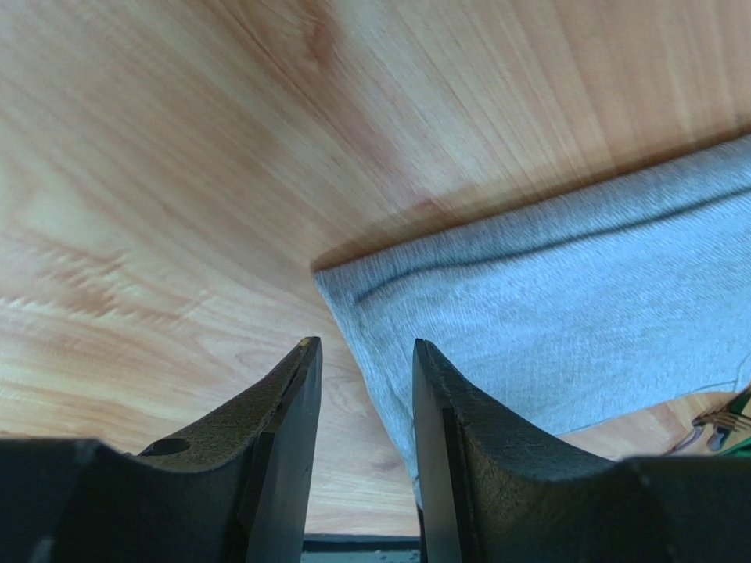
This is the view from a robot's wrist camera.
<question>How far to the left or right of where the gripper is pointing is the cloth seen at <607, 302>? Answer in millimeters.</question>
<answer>95 mm to the right.</answer>
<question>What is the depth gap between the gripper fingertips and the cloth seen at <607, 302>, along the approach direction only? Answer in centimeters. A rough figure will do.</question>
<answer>It's 4 cm.</answer>
